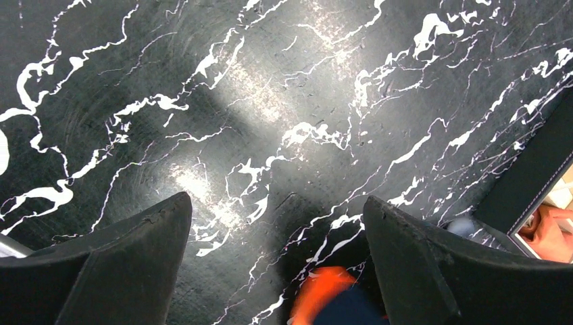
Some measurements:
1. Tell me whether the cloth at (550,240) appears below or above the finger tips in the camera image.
below
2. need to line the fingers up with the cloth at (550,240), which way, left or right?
right
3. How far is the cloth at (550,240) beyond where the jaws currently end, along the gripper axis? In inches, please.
about 2.6 in
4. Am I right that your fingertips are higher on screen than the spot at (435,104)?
no
